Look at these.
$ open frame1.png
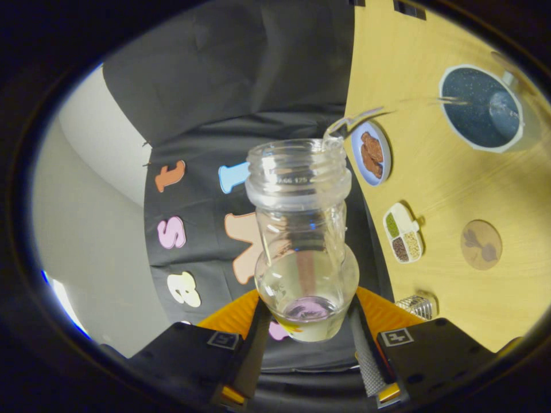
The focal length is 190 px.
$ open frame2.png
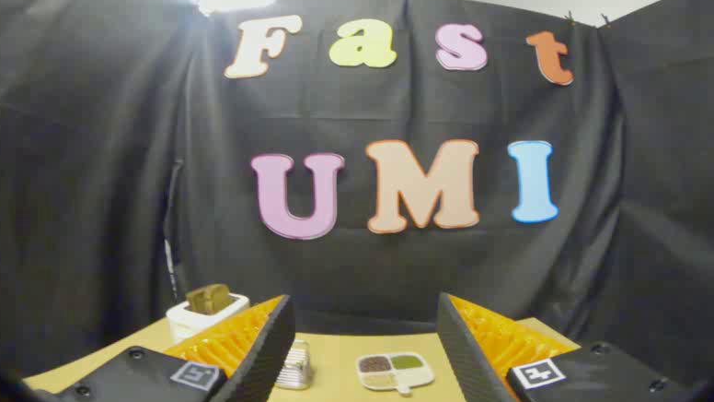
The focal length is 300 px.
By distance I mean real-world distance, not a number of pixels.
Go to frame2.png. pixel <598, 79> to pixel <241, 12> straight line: 1427 mm
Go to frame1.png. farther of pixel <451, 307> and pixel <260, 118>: pixel <260, 118>
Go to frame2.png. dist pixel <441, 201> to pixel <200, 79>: 962 mm
